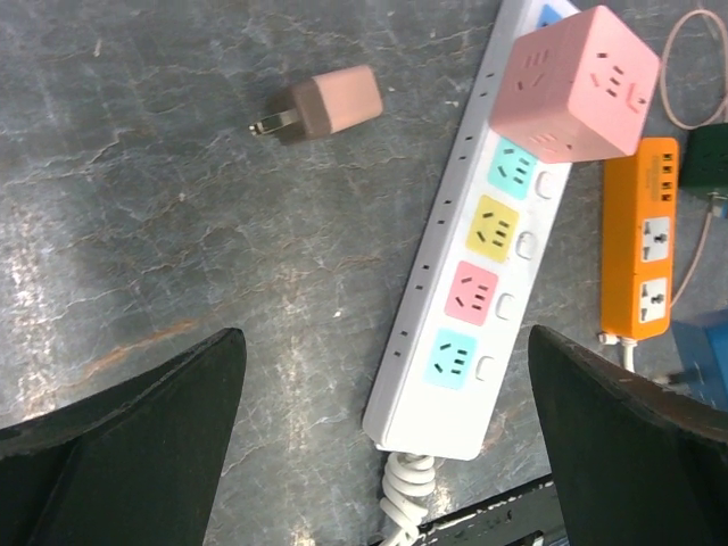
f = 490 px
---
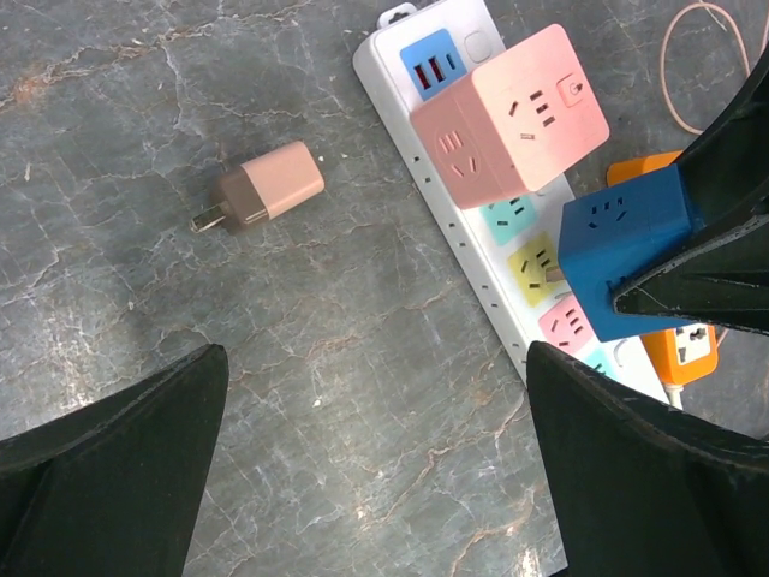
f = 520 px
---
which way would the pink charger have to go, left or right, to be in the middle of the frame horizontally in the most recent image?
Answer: Left.
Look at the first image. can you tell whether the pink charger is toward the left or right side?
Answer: Right.
